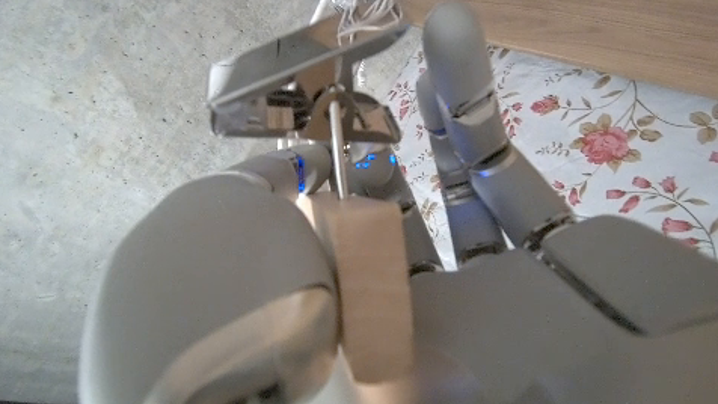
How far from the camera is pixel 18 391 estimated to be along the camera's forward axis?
98.2 centimetres

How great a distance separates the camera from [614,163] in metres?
0.468

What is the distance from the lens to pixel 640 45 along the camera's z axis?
1.372 feet

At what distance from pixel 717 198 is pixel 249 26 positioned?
2.832ft

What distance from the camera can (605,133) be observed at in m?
0.492

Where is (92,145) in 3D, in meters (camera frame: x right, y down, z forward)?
(-0.637, -0.125, 0.771)

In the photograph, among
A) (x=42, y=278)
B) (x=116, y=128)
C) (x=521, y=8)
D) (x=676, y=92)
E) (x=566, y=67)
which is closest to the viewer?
(x=676, y=92)

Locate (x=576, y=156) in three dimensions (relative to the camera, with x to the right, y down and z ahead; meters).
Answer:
(0.320, -0.063, 0.508)

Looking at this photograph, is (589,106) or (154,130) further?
(154,130)

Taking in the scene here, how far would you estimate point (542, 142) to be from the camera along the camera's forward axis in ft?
1.823

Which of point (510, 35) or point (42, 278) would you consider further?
point (42, 278)

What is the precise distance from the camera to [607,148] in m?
0.483

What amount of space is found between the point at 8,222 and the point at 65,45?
424 mm

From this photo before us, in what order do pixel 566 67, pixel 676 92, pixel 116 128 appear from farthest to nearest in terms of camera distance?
pixel 116 128 > pixel 566 67 > pixel 676 92

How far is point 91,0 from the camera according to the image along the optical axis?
65.0 centimetres

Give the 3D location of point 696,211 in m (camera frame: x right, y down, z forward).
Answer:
(0.374, 0.009, 0.392)

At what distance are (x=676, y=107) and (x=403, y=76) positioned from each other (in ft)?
1.919

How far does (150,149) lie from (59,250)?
1.136ft

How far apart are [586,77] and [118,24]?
0.905 m

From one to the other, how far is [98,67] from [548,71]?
91.5cm

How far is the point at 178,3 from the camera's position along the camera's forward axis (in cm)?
71.2

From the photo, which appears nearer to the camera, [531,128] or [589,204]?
[589,204]

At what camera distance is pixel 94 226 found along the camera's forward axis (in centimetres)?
85.8
